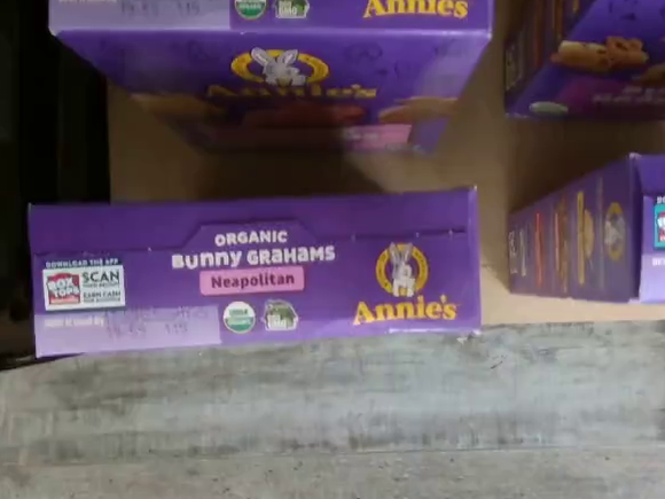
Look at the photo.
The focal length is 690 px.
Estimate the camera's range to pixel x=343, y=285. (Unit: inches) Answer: 8.1 inches or so.
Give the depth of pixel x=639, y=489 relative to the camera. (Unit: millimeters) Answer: Pixel x=639, y=489 sits about 455 millimeters away.
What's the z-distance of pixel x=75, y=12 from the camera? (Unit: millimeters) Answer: Depth: 212 millimeters.
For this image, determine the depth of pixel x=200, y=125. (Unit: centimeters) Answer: The depth is 33.0 centimeters.
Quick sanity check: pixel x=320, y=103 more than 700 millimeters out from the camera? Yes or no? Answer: no
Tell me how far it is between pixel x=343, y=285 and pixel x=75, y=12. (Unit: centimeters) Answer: Roughly 11.6 centimeters.
